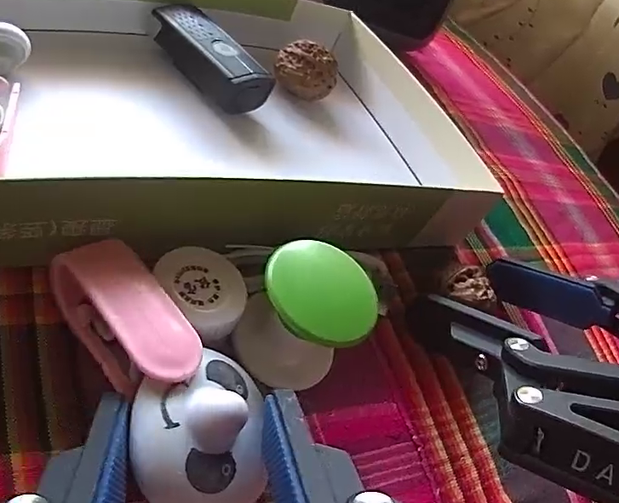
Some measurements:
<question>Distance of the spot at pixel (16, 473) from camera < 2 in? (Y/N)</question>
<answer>N.</answer>
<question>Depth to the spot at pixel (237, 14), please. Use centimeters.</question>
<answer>25.3 cm.</answer>
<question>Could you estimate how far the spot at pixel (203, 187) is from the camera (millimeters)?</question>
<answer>136 mm.</answer>
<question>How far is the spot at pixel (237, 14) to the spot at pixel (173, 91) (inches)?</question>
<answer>2.7 in.</answer>
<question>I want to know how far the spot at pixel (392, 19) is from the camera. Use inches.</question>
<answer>13.5 in.</answer>
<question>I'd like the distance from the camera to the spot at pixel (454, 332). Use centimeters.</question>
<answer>16.4 cm.</answer>
